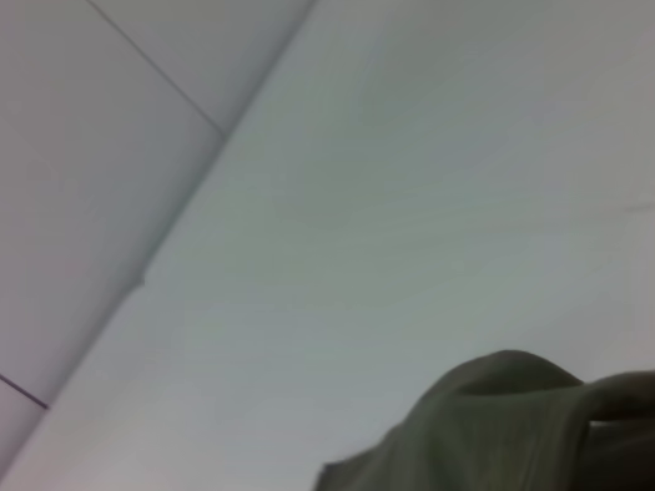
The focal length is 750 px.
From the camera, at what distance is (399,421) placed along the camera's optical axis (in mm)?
406

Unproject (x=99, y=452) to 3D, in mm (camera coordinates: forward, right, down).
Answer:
(633, -191, 174)

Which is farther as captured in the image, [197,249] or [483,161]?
[197,249]

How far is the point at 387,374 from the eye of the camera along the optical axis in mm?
440

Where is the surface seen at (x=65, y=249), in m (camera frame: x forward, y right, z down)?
(0.820, -0.285, 0.005)

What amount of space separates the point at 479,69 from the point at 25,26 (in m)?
0.49

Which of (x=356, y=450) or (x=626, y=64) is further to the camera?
(x=626, y=64)

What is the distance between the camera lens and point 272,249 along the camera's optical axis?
65.7cm

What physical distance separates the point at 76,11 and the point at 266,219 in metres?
0.35

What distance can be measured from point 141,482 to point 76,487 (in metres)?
0.10

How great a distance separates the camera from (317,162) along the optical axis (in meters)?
0.71

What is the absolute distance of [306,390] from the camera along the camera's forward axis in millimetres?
484

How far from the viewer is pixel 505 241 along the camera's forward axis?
17.59 inches

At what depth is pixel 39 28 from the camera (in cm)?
80.9

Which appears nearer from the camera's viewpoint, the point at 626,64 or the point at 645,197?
the point at 645,197

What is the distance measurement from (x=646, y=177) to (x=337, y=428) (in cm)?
21.8

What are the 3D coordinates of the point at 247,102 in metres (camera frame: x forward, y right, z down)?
(0.990, -0.105, -0.188)

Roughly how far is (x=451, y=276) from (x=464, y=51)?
26.5 cm

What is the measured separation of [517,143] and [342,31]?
455 millimetres

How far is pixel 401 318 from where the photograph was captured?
46.6 cm

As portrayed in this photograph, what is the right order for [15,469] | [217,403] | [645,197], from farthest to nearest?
1. [15,469]
2. [217,403]
3. [645,197]

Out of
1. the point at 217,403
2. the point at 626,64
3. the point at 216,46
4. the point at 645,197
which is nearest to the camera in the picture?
the point at 645,197

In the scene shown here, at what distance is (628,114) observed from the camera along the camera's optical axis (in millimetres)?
447
